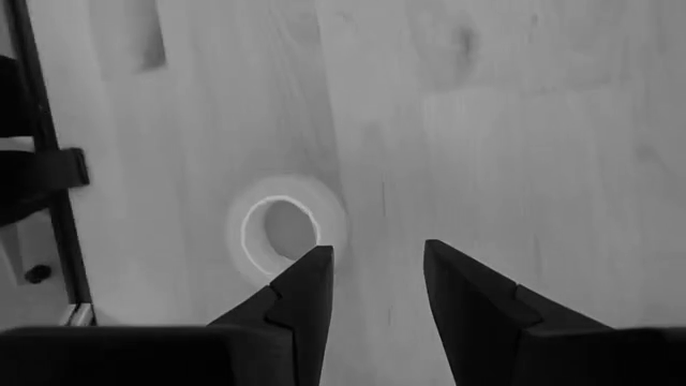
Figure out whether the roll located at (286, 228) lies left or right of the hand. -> left
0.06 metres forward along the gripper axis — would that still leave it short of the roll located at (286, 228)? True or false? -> true
